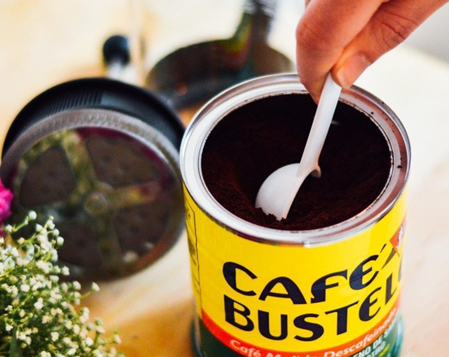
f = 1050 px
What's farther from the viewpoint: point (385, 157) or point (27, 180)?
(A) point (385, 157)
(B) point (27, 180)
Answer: (B) point (27, 180)
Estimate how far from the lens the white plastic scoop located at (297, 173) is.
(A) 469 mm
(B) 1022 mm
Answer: (A) 469 mm
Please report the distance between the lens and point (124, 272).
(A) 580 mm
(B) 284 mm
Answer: (A) 580 mm
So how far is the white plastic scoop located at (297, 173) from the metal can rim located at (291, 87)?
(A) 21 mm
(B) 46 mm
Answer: (B) 46 mm
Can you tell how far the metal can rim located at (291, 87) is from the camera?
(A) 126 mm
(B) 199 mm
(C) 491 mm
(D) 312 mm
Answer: (C) 491 mm
